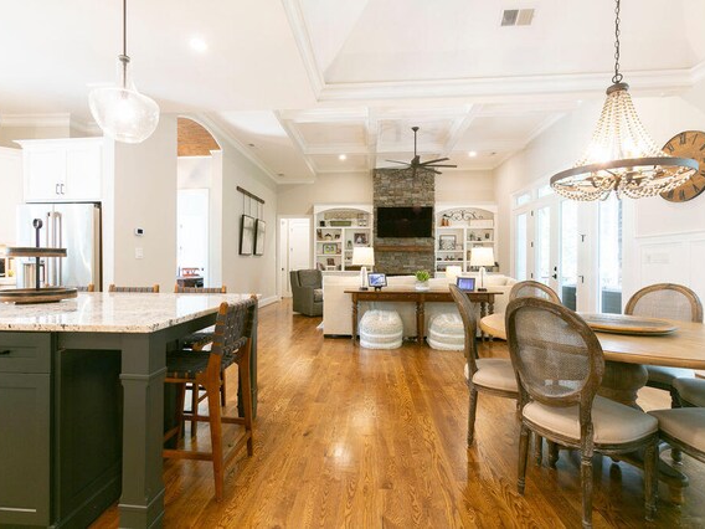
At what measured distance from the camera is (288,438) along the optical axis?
90.7 inches

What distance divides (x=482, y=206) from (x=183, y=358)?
27.2 ft

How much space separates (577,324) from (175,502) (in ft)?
6.43

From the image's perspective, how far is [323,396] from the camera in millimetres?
3008

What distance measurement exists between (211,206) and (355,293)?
3.04m

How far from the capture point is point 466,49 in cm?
375

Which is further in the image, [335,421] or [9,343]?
[335,421]

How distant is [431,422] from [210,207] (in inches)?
199

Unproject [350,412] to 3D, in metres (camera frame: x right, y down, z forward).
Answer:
(-0.02, 1.11, 2.69)

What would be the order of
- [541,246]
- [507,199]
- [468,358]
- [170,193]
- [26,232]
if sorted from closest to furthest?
[468,358], [26,232], [170,193], [541,246], [507,199]

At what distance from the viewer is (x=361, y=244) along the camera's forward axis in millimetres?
9243

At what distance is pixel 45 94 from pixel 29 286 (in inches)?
116

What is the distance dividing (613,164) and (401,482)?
2.05 m

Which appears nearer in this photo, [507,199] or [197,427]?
[197,427]

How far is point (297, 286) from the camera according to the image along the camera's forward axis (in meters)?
7.15

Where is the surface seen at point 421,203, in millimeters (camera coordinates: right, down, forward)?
(1685, -1507, 8904)

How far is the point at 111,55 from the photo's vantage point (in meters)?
3.06

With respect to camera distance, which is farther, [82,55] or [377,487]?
[82,55]

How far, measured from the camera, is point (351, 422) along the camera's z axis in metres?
2.53

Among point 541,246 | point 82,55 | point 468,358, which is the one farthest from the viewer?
point 541,246

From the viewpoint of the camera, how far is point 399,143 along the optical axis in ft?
24.3

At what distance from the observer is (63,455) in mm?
1421

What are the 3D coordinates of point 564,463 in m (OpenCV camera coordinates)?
(1.20, 1.13, 2.08)
